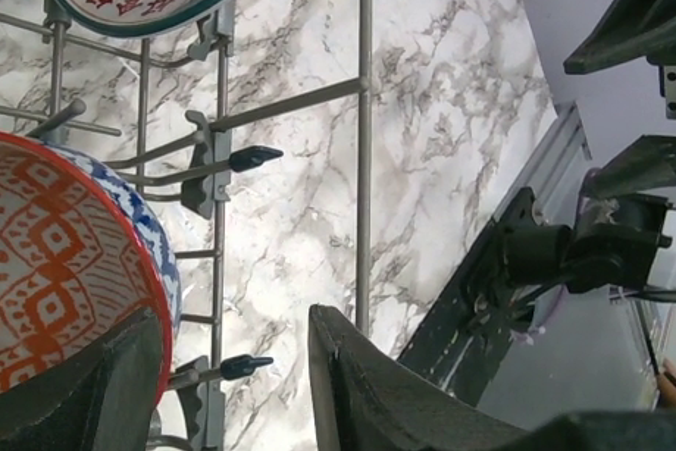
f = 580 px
the bowl located at (68, 253) horizontal offset from tool tip = left by 2.7 inches
tool tip to the rack located at (202, 441) = 4.7 inches
forward reach from the jaw tips to the bowl located at (68, 253) = 2.5 inches
